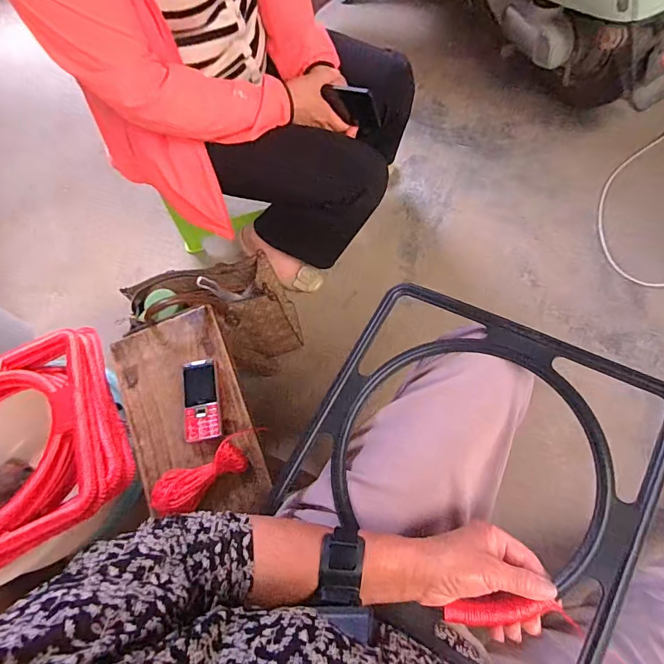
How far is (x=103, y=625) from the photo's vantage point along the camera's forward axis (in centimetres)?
23.7

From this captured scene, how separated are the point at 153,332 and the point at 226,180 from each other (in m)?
0.404

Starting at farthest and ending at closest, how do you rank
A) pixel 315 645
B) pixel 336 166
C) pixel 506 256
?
pixel 506 256, pixel 336 166, pixel 315 645

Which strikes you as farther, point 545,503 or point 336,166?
point 336,166

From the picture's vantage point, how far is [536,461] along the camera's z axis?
0.832 m

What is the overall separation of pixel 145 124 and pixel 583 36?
1010 millimetres

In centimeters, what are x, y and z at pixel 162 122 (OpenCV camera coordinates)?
(-24.9, -31.2, 67.5)

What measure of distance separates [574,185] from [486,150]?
0.848ft

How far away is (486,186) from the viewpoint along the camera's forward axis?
1.143 meters

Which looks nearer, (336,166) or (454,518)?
(454,518)

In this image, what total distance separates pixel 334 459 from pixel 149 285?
0.612 m

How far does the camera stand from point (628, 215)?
3.273ft

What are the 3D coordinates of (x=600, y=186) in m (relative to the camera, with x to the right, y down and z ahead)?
(0.708, -0.378, 1.066)

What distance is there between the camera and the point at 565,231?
40.89 inches

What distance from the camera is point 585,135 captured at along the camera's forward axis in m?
1.142

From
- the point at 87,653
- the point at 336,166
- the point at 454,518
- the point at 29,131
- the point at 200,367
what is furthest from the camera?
the point at 29,131

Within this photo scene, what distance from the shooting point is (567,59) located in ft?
3.419

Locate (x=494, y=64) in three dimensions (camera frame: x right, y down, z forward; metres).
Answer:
(0.476, -0.768, 1.222)

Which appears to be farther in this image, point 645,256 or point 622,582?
point 645,256

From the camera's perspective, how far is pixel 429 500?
41.1 cm

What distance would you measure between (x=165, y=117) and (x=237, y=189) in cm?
30.1

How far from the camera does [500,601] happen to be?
34.8 centimetres

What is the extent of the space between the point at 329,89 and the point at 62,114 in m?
1.477
